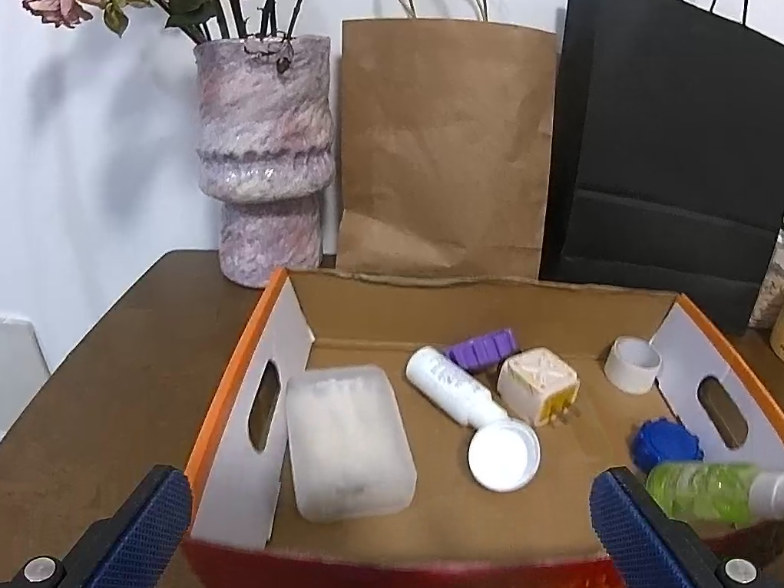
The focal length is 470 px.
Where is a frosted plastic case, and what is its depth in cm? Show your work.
Pixel: (352, 461)
Edges: (289, 449), (405, 435)
Size in pixels = √((405 - 289)² + (449 - 435)²) = 117 px
Actual size ≈ 6.3 cm
Distance = focal length × actual size / size in pixels = 470 × 6.3 / 117 = 25.3 cm
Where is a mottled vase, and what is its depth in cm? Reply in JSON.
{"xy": [266, 115], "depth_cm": 34.8}
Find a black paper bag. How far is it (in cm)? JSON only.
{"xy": [680, 108], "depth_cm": 32.8}
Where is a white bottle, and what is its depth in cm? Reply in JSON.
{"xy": [450, 388], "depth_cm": 30.3}
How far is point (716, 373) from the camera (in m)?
0.28
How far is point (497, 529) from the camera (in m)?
0.24
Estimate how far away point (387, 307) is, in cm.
35.5
